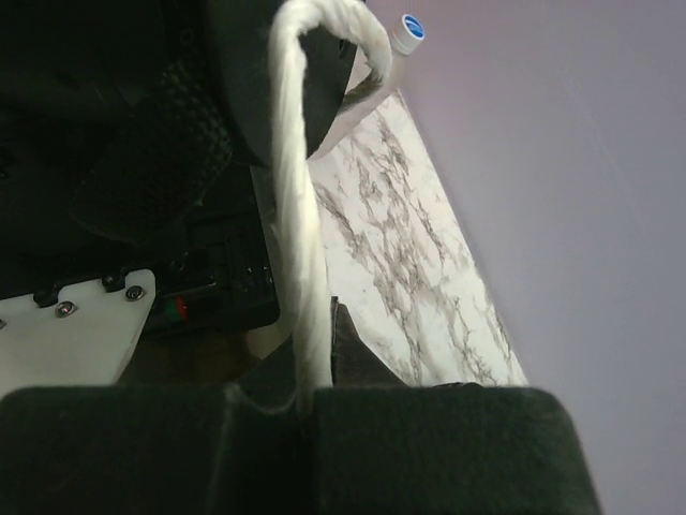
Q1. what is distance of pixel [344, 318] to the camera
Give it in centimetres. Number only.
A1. 12.7

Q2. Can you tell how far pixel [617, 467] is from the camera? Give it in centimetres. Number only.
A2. 60.9

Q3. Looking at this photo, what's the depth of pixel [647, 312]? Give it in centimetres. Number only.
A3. 53.9

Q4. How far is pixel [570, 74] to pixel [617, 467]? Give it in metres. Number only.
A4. 0.559

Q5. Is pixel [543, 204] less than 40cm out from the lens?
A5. Nope.

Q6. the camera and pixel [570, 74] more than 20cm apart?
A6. Yep.

